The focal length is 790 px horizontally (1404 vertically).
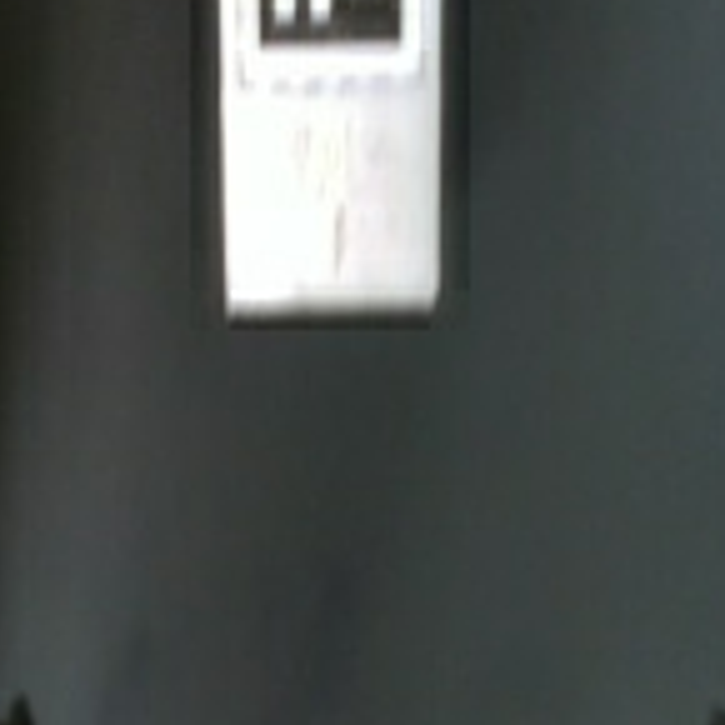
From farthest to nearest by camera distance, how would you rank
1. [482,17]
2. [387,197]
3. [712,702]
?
[712,702] > [482,17] > [387,197]

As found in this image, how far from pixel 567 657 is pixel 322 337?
6.0 cm

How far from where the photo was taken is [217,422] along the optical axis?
0.14 metres

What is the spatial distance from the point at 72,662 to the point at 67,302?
0.04 meters

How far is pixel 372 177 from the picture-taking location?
0.365 feet

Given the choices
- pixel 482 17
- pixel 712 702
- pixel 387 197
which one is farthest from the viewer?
pixel 712 702

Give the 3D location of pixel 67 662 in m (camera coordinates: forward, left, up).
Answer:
(0.149, 0.057, -0.032)

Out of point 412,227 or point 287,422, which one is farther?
point 287,422

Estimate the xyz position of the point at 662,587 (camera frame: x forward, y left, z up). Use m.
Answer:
(0.155, -0.057, -0.024)

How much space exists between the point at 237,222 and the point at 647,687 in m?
0.10

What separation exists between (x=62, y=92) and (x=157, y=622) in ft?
0.19

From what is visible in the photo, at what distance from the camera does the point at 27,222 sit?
0.14m

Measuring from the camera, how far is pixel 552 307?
0.481 ft

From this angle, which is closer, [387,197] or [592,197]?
[387,197]

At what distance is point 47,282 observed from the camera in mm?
139

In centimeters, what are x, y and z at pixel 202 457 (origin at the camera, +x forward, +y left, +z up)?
(14.6, 3.0, -1.0)

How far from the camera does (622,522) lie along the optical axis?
0.15 meters

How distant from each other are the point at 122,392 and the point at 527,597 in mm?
80

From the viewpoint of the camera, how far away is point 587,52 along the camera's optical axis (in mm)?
141

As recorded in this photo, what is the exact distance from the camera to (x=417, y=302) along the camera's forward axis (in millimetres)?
114

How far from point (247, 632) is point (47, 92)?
0.07 meters

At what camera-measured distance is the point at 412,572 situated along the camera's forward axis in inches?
5.96

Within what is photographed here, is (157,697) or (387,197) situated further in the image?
(157,697)
